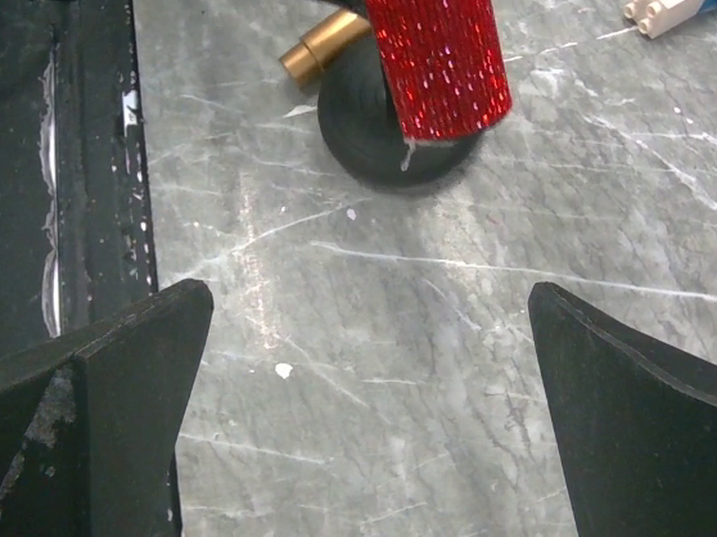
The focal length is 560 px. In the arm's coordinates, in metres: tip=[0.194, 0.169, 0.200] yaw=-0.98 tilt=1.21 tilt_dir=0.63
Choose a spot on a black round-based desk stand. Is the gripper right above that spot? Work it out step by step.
Black round-based desk stand: pixel (359, 122)
Going straight down, the gripper lands at: (408, 366)
Error right in the picture: about -0.030 m
Error up in the picture: about 0.153 m
Picture right, in the arm's axes = (cos(yaw), sin(yaw)) = (cos(-0.98), sin(-0.98)) = (0.557, -0.830)
Picture up, in the arm's axes = (-sin(yaw), cos(yaw)) = (0.830, 0.557)
Move = error right * picture right + error up * picture up = -0.030 * (0.557, -0.830) + 0.153 * (0.830, 0.557) = (0.110, 0.110) m
Target = tip + move = (0.194, 0.169) + (0.110, 0.110) = (0.304, 0.279) m
Distance to move = sqrt(0.110^2 + 0.110^2) = 0.156 m
Lined up (within 0.02 m)? 0.156 >= 0.02, so no
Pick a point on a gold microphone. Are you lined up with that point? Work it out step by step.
Gold microphone: pixel (341, 32)
Going straight down, the gripper lands at: (408, 366)
Error right in the picture: about -0.043 m
Error up in the picture: about 0.220 m
Picture right, in the arm's axes = (cos(yaw), sin(yaw)) = (cos(-0.98), sin(-0.98)) = (0.557, -0.830)
Picture up, in the arm's axes = (-sin(yaw), cos(yaw)) = (0.830, 0.557)
Move = error right * picture right + error up * picture up = -0.043 * (0.557, -0.830) + 0.220 * (0.830, 0.557) = (0.159, 0.158) m
Target = tip + move = (0.194, 0.169) + (0.159, 0.158) = (0.353, 0.327) m
Distance to move = sqrt(0.159^2 + 0.158^2) = 0.224 m
Lined up (within 0.02 m)? 0.224 >= 0.02, so no
